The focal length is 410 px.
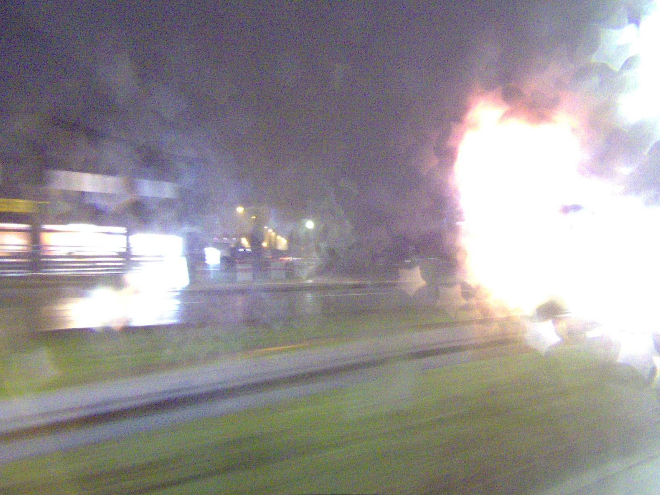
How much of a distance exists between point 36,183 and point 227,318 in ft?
67.7

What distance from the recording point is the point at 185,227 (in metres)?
22.4

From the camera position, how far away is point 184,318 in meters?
8.02

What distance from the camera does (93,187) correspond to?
931 inches

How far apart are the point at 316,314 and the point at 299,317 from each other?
0.49 m

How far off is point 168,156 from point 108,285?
15.3 meters

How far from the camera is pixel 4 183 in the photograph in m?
21.1

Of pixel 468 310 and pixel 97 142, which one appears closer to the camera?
pixel 468 310

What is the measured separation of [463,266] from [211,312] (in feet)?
117

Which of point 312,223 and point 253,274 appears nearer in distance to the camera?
point 253,274

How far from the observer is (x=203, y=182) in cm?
2751

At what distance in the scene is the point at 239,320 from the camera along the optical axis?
720 centimetres

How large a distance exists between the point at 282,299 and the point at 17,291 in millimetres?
7350

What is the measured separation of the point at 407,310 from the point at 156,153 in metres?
22.0

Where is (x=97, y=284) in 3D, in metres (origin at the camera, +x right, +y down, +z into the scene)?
(-7.07, 1.09, 12.59)

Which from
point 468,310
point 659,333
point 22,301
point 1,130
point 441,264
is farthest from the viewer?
point 441,264

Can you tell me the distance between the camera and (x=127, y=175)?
81.0 feet

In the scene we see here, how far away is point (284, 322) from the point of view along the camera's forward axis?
23.9 ft

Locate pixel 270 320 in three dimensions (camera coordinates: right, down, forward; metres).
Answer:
(-1.06, 1.27, 7.36)

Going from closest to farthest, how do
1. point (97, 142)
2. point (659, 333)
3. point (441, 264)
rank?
point (659, 333) < point (97, 142) < point (441, 264)

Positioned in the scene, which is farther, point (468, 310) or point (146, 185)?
point (146, 185)

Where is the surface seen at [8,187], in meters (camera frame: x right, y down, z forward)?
(-16.42, -2.95, 21.23)

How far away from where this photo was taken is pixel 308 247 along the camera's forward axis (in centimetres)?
3087
